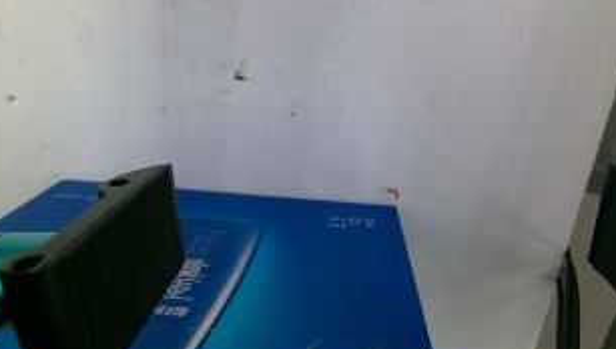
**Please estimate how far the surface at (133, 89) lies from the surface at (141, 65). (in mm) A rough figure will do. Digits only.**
17

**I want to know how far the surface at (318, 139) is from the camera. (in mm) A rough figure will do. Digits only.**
301

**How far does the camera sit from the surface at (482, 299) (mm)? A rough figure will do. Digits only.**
344

